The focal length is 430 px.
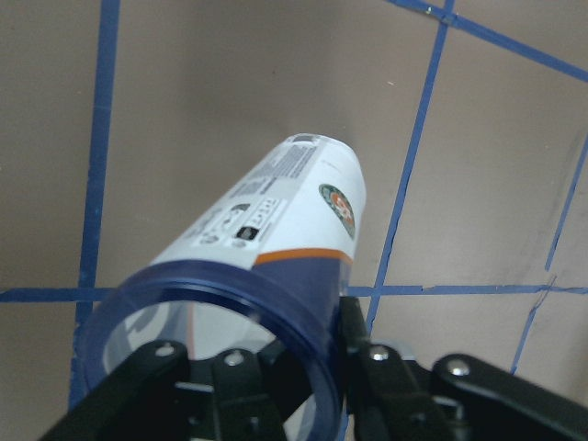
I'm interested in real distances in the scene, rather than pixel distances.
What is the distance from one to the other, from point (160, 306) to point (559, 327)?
1.856ft

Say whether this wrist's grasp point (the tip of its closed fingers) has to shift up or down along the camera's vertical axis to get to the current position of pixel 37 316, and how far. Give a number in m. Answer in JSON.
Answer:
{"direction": "down", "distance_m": 0.024}

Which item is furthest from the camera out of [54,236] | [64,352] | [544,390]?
[64,352]

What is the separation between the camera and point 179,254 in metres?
0.133

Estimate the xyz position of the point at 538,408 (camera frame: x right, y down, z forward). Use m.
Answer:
(0.050, 0.040, 0.091)

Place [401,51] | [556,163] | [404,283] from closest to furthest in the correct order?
[401,51] < [404,283] < [556,163]

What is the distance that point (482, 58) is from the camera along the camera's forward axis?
375 mm

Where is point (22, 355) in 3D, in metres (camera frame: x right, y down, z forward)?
(-0.179, 0.088, 0.275)

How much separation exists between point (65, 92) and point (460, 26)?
301 millimetres

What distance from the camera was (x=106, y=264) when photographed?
282 mm

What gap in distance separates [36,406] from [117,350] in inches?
8.39

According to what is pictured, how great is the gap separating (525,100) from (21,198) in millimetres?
425

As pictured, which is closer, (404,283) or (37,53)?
(37,53)

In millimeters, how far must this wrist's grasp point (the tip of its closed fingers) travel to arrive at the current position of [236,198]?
62

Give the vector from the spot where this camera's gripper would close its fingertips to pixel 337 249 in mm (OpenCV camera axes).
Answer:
(3, -27, 9)

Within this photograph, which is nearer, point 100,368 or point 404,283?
point 100,368

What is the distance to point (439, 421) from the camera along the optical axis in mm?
81

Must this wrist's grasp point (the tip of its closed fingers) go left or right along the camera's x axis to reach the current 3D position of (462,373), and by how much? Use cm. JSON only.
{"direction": "right", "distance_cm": 2.8}

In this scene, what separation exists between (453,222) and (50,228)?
33.7 centimetres

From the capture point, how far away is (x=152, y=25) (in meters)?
0.256

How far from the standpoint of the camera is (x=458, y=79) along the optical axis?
370 millimetres

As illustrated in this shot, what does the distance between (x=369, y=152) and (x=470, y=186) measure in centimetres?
12.6

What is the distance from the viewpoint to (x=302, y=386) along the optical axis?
0.396 ft

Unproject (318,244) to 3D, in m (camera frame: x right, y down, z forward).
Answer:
(0.006, 0.009, 0.157)

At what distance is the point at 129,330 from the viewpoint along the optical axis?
14.2 centimetres

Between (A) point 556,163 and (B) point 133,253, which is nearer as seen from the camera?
(B) point 133,253

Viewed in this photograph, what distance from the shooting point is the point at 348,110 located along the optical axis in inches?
13.01
